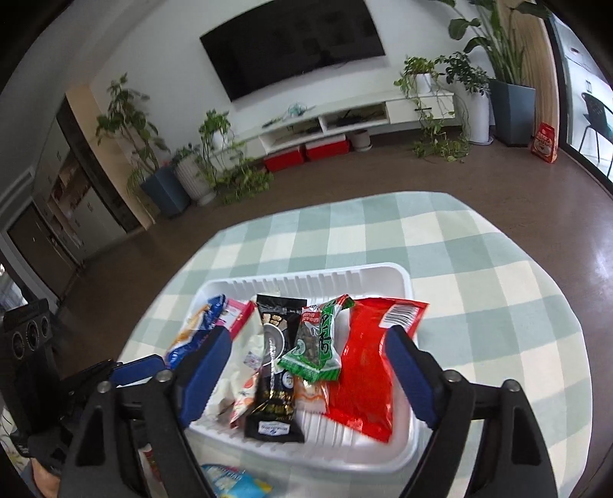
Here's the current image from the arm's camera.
Q: Distance between the spot at [442, 96] and the spot at [341, 371] please
(A) 104 in
(B) 47 in
(C) 70 in
(D) 31 in
A: C
Q: Distance between the spot at [394, 171] and the spot at [135, 231] please
(A) 217 in
(B) 123 in
A: B
Q: Distance between the spot at [402, 438] and the spot at [189, 299] please
(A) 14 in
(B) 22 in
A: A
Q: Can you tell if the spot at [394, 171] is closer to the camera than the spot at [135, 231]?
(A) No
(B) Yes
A: B
Q: Depth-wise, which is further back, the spot at [442, 96] or the spot at [402, 438]?
(A) the spot at [442, 96]
(B) the spot at [402, 438]
A: A
